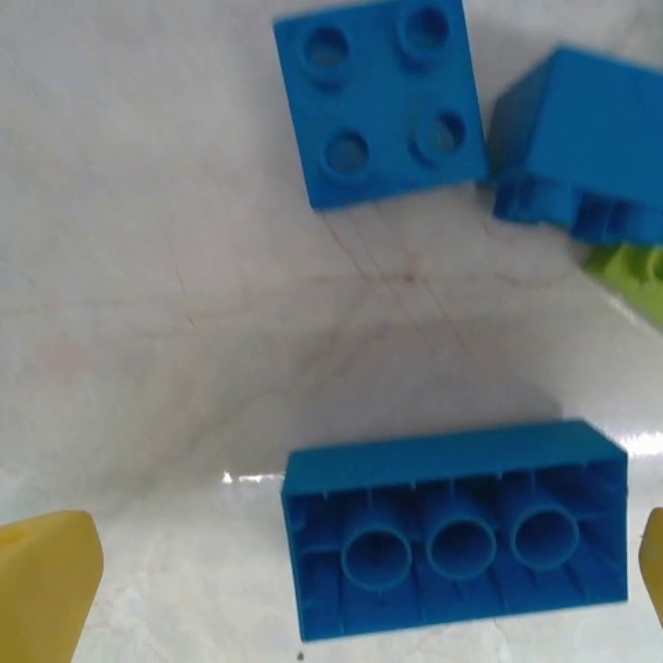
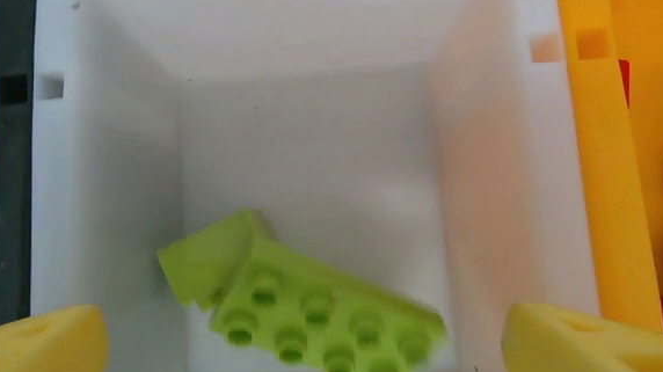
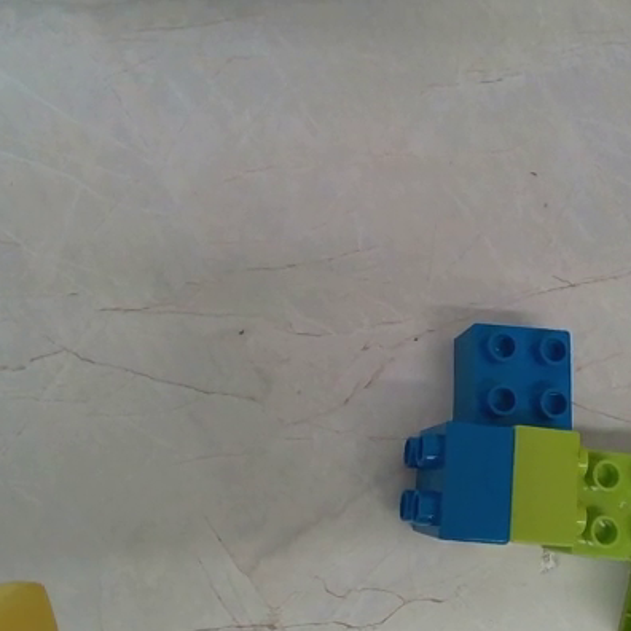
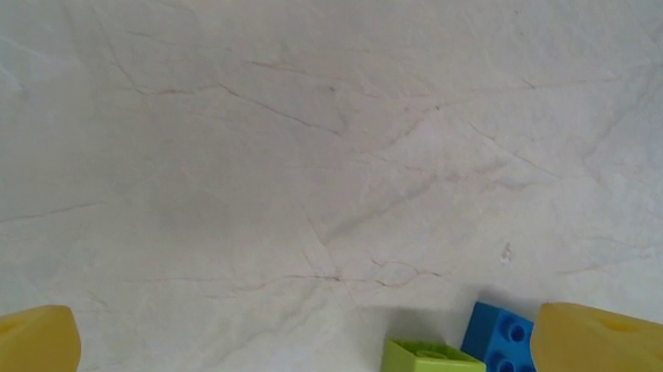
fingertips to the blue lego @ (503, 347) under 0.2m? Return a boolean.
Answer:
true
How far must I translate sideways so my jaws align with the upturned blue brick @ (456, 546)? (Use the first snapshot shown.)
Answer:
0.017m right
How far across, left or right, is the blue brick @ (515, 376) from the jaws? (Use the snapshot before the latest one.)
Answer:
0.046m right
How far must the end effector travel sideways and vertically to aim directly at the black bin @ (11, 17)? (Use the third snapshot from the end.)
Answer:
0.067m left, 0.056m up
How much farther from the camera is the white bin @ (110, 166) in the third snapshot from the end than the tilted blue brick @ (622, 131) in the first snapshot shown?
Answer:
0.035m
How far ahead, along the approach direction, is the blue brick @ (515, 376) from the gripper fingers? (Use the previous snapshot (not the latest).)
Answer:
0.100m
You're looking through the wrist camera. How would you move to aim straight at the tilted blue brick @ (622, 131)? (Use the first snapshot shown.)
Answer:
0.039m right, 0.064m up
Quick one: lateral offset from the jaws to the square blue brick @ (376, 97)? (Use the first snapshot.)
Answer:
0.001m right
